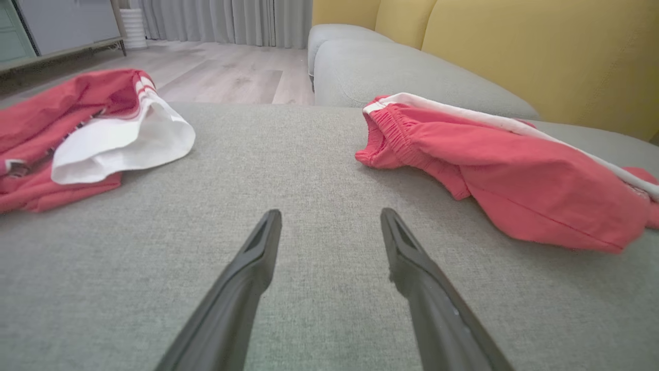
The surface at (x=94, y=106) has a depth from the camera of 23.6 cm.
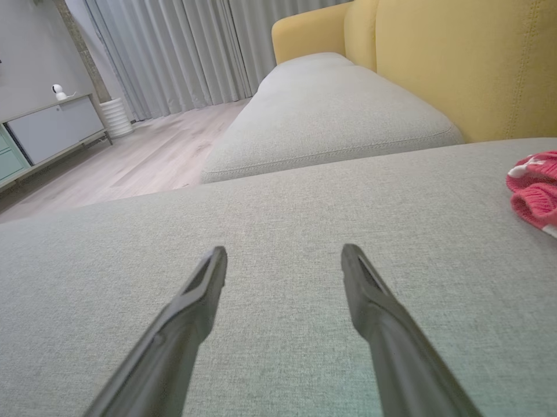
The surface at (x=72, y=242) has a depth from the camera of 33.7 cm.
